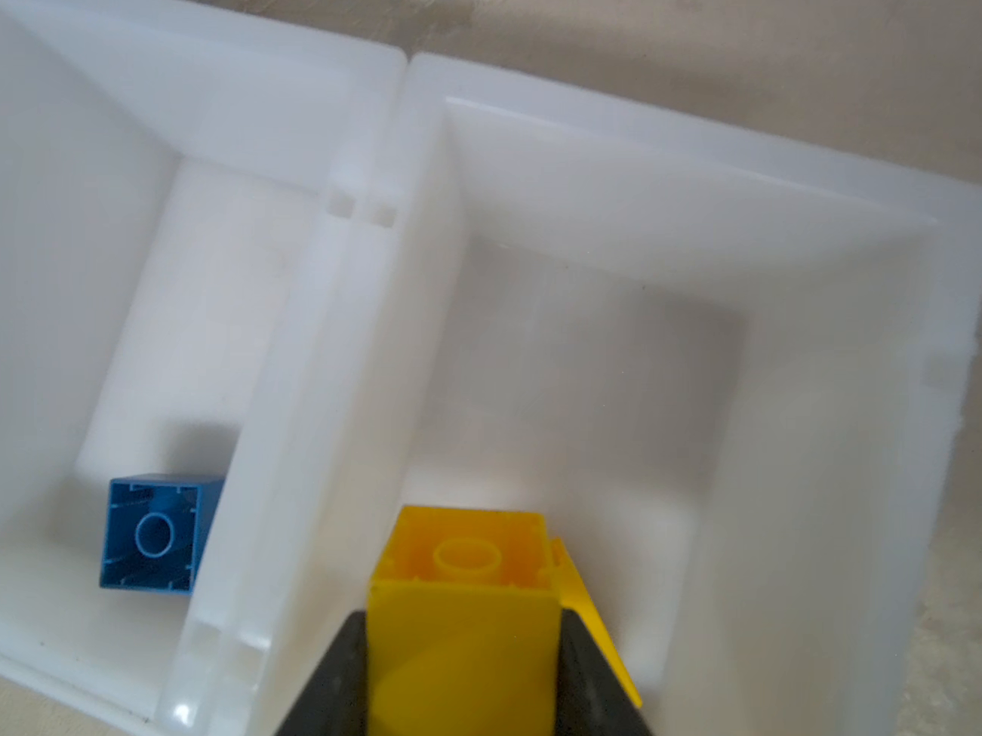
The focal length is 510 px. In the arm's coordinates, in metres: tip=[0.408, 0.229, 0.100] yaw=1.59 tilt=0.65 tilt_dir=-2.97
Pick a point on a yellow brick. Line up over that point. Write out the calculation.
Yellow brick: pixel (464, 609)
Going straight down, the gripper lands at: (457, 648)
Gap right in the image ≈ 0.003 m
Gap up in the image ≈ 0.010 m
Image right, in the arm's axes = (cos(yaw), sin(yaw)) = (cos(1.59), sin(1.59)) = (-0.019, 1.000)
Image up, in the arm's axes = (-sin(yaw), cos(yaw)) = (-1.000, -0.019)
Move = gap right · image right + gap up · image up = 0.003 · (-0.019, 1.000) + 0.010 · (-1.000, -0.019) = (-0.010, 0.003) m
Goal = tip + move = (0.408, 0.229) + (-0.010, 0.003) = (0.398, 0.232) m
Length of the move = √((-0.010)² + 0.003²) = 0.010 m
Lined up before moving (within 0.02 m)? 0.010 < 0.02, so yes
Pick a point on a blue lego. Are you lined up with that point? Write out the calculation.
Blue lego: pixel (162, 508)
Going straight down, the gripper lands at: (457, 648)
Gap right in the image ≈ -0.103 m
Gap up in the image ≈ 0.017 m
Image right, in the arm's axes = (cos(yaw), sin(yaw)) = (cos(1.59), sin(1.59)) = (-0.019, 1.000)
Image up, in the arm's axes = (-sin(yaw), cos(yaw)) = (-1.000, -0.019)
Move = gap right · image right + gap up · image up = -0.103 · (-0.019, 1.000) + 0.017 · (-1.000, -0.019) = (-0.015, -0.103) m
Goal = tip + move = (0.408, 0.229) + (-0.015, -0.103) = (0.393, 0.126) m
Length of the move = √((-0.015)² + (-0.103)²) = 0.104 m
Lined up (within 0.02 m)? 0.104 ≥ 0.02, so no
